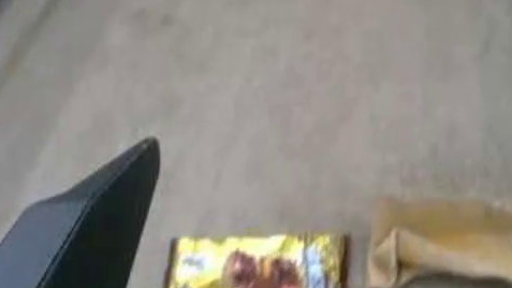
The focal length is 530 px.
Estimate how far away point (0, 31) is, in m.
1.108
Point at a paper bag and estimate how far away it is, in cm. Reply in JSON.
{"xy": [458, 245], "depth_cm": 51.2}
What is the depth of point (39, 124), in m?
0.858
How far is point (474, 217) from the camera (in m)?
0.515
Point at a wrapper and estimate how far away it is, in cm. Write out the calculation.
Location: (257, 271)
Endpoints: (167, 277), (345, 271)
Apparent size = sqrt((345 - 167)^2 + (277 - 271)^2) = 178 px
True size ≈ 19.8 cm
Distance = focal length * true size / apparent size = 530 * 19.8 / 178 = 59.0 cm
